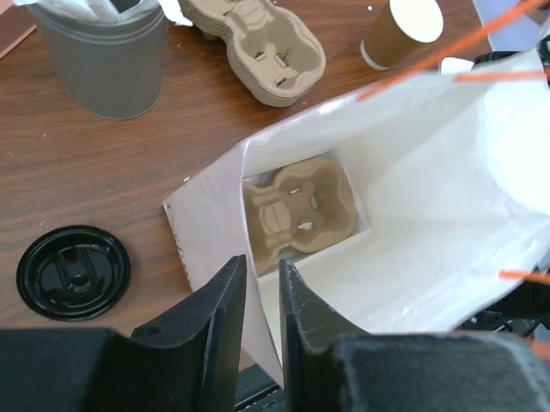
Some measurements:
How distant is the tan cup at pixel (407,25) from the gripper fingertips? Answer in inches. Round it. I'd put it at 17 inches.
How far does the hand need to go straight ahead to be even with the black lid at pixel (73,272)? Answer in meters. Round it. Around 0.09 meters to go.
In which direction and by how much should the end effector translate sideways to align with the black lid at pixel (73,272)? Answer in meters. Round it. Roughly 0.19 meters to the left for the black lid at pixel (73,272).
